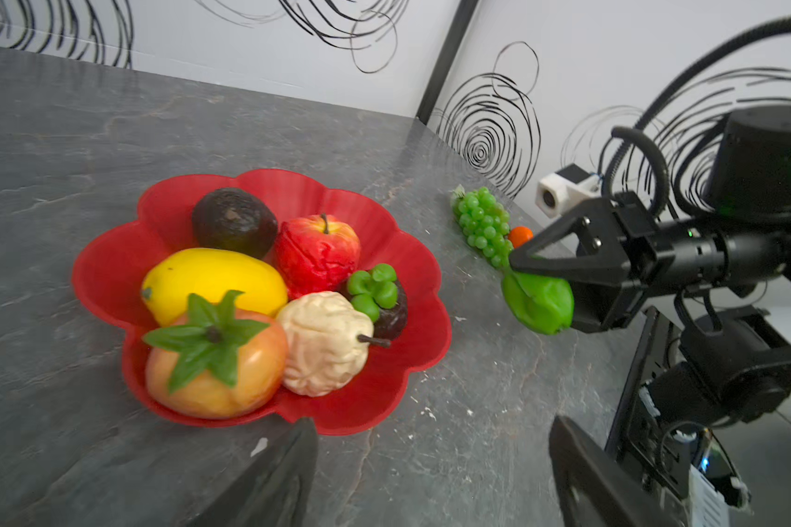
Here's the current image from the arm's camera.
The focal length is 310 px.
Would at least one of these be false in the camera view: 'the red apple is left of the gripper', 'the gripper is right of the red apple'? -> no
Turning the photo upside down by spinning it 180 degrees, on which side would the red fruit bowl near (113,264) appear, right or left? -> right
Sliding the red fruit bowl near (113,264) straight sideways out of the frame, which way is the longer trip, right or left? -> right
